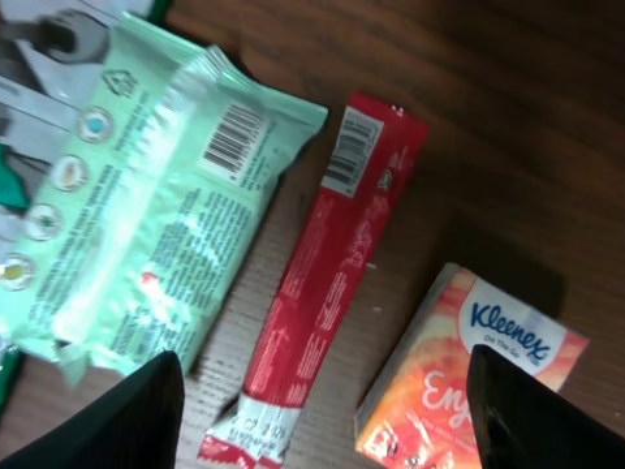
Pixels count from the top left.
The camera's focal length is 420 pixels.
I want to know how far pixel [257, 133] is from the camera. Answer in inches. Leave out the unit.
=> 6.0
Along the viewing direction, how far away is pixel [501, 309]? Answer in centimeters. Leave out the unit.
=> 14.0
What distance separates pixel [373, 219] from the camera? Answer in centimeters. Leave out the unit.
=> 16.3
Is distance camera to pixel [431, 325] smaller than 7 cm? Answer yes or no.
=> No
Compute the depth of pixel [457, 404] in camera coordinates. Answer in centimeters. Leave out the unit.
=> 14.1
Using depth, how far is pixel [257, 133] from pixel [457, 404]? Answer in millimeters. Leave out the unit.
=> 116
